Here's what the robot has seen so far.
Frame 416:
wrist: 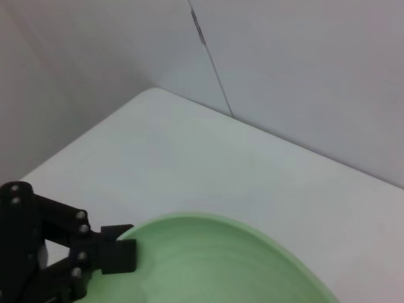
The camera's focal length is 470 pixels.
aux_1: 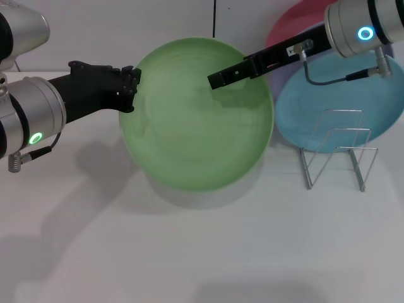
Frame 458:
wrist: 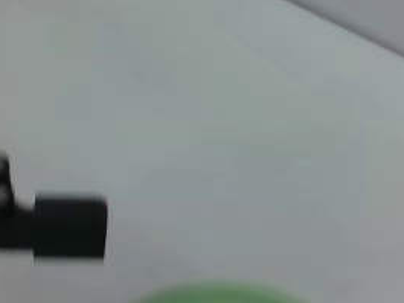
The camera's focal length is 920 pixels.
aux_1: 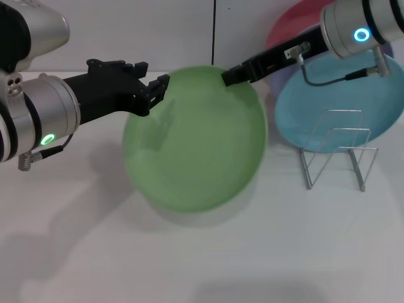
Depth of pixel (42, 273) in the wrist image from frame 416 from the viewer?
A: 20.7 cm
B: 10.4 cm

A

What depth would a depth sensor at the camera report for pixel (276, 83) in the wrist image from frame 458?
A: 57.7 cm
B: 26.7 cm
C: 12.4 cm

A

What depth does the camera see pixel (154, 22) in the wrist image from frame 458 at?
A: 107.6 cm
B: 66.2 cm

B

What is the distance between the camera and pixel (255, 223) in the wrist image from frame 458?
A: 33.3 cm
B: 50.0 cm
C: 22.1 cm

B

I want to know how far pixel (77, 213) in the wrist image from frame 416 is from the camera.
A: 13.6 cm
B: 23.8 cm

B

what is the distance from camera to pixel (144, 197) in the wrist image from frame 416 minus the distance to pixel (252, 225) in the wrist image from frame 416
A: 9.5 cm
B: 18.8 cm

A

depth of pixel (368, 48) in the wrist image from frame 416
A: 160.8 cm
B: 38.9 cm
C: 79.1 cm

B

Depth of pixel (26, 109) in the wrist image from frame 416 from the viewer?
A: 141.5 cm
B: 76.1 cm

A

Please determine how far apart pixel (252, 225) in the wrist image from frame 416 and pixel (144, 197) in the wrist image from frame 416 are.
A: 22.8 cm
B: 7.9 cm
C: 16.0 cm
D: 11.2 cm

C

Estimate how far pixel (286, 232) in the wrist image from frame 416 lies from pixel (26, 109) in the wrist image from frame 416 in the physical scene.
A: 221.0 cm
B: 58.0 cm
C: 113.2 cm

C

